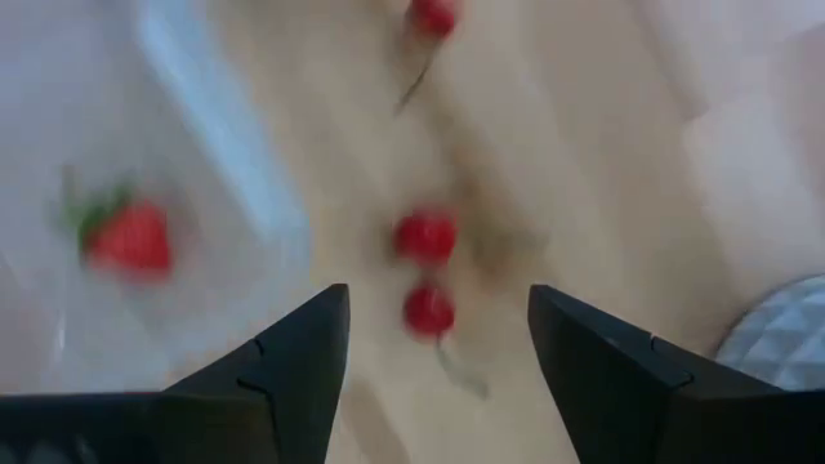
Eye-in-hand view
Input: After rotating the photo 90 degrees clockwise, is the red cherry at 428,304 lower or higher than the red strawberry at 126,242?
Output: lower
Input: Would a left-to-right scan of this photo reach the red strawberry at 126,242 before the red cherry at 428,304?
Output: yes
